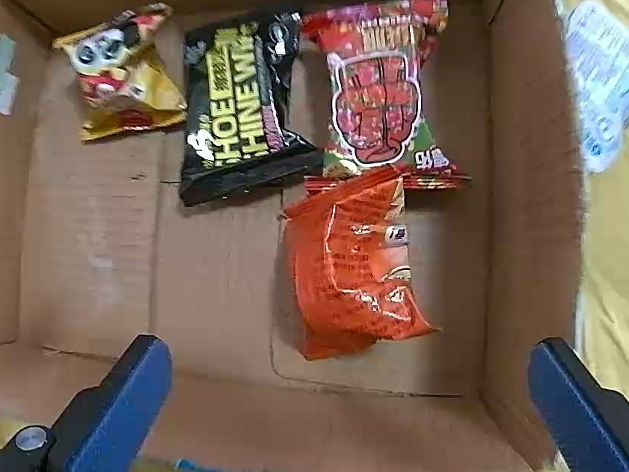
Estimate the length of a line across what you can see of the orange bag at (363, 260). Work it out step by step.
True size ≈ 5.5 cm
Edge pixels: (290, 275), (407, 252)
Apparent size = √((407 - 290)² + (275 - 252)²) = 119 px
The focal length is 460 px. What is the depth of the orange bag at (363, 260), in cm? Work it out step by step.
Depth = focal length · true size / apparent size = 460 · 5.5 / 119 = 21.3 cm
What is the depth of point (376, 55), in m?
0.231
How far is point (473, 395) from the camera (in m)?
0.237
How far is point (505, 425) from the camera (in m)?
0.181
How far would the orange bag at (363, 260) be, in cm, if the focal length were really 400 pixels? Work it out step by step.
Depth = focal length · true size / apparent size = 400 · 5.5 / 119 = 18.5 cm
